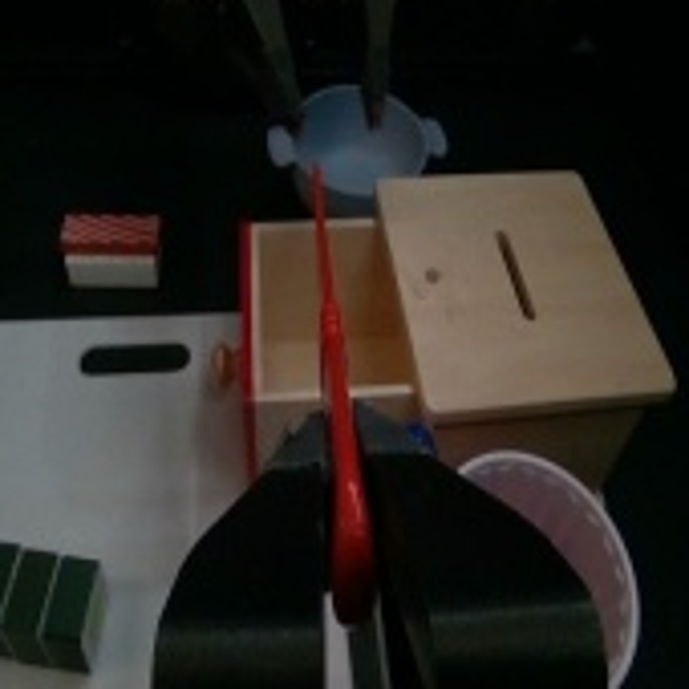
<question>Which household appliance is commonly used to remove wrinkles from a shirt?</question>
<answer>A clothes iron</answer>
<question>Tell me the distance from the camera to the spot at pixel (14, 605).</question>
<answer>~31.1 cm</answer>
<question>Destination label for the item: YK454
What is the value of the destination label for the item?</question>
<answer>The destination label for the item is YK454.</answer>
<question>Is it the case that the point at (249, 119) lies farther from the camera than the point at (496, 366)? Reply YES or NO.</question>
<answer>YES</answer>
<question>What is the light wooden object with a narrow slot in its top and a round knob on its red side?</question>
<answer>A wooden box with a drawer</answer>
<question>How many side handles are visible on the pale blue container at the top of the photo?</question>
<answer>Two handles</answer>
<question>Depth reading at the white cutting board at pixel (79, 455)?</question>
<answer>~39.4 cm</answer>
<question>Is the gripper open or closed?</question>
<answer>The gripper is closed around a thin red object.</answer>
